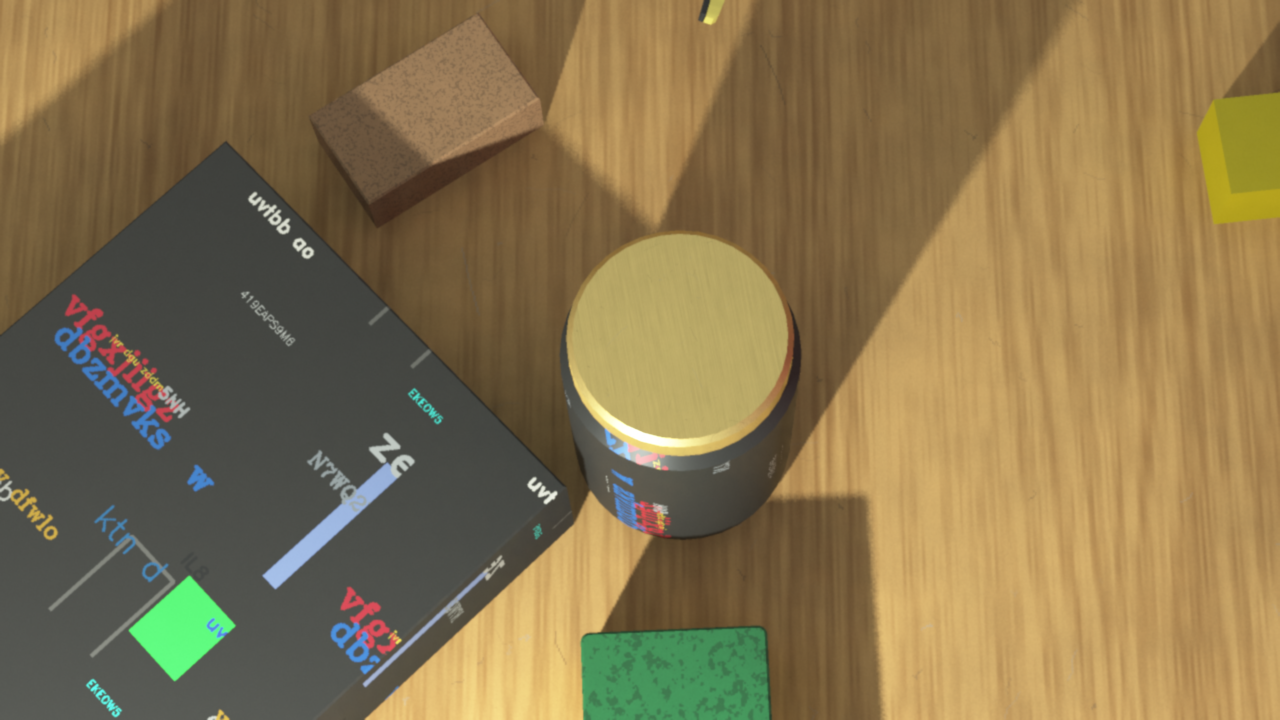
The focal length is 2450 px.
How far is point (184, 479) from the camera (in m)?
0.85
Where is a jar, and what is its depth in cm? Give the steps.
Pixel: (681, 383)
Edge pixels: (562, 376), (796, 393)
Span in pixels = √((796 - 562)² + (393 - 376)²) = 235 px
Actual span ≈ 7.7 cm
Depth = focal length × actual span / span in pixels = 2450 × 7.7 / 235 = 80.3 cm
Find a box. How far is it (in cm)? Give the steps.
Pixel: (427, 119)
Edge pixels: (340, 173), (514, 65)
Span in pixels = √((514 - 340)² + (173 - 65)²) = 205 px
Actual span ≈ 7.8 cm
Depth = focal length × actual span / span in pixels = 2450 × 7.8 / 205 = 93.2 cm
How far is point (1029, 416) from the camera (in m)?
0.91
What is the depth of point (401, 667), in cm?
86.5
